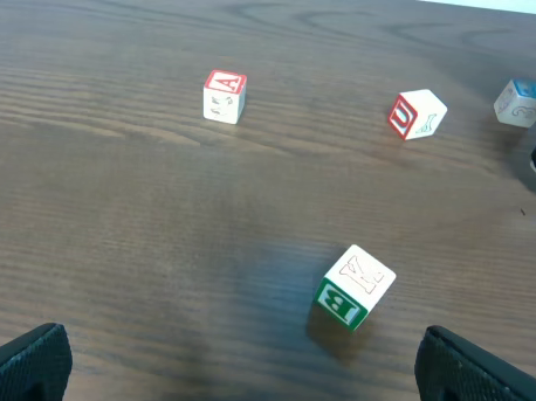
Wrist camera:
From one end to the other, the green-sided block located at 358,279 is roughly 39 millimeters.
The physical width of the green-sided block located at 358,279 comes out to 28 millimeters.
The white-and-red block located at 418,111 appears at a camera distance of 310 millimeters.
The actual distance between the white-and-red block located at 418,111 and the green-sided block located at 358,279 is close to 178 millimeters.
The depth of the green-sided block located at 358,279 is 206 millimeters.
